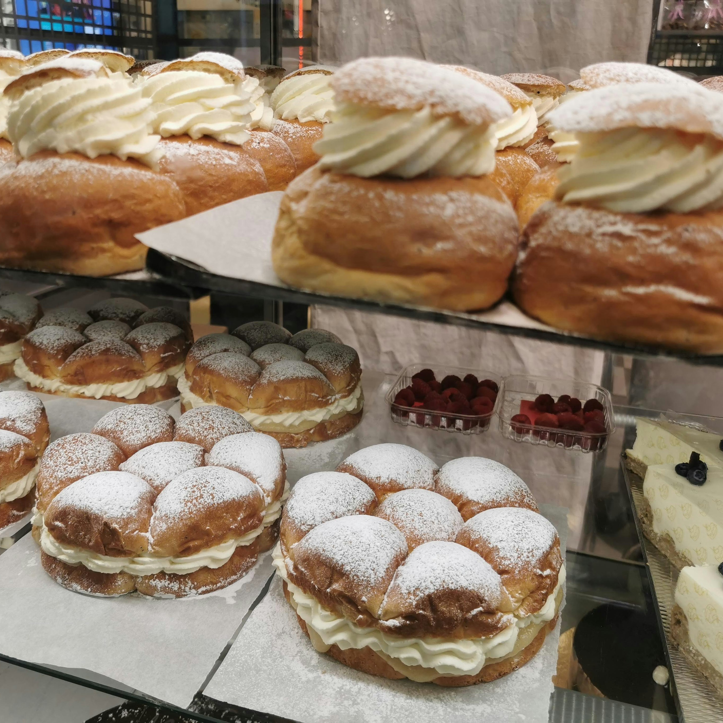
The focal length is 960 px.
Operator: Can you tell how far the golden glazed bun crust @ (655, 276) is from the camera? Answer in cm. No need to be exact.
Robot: 38 cm.
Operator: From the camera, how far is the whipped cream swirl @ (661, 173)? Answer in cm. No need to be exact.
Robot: 38 cm.
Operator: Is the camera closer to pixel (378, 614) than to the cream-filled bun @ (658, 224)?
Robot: Nope.
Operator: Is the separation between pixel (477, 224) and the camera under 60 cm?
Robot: Yep.
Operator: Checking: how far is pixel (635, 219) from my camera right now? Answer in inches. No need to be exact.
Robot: 15 in.
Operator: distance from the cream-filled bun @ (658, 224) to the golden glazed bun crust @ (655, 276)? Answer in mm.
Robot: 21 mm.
